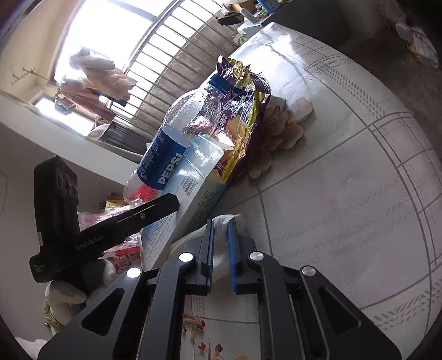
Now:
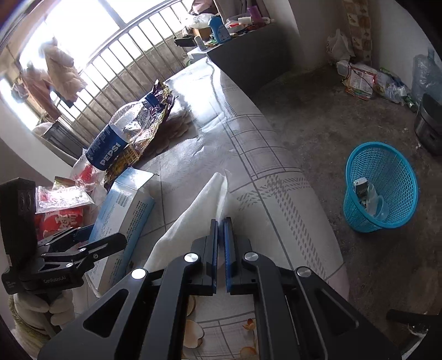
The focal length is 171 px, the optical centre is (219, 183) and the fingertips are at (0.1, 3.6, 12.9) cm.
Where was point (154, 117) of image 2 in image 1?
[231, 109]
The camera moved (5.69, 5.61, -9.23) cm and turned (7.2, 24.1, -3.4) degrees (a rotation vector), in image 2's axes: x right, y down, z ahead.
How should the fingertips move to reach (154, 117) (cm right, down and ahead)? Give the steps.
Same point in image 1: (231, 109)
Lens distortion: too large to triangulate
Estimated depth ≈ 29.7 cm
Right of the camera ≈ -12.6 cm
Down from the camera ≈ -12.7 cm
From the fingertips = (right, down, depth) - fingertips = (-12.6, -12.7, 29.7) - (0.1, 3.6, 12.9) = (-12.7, -16.3, 16.8) cm
Is that point where the fingertips would close? no
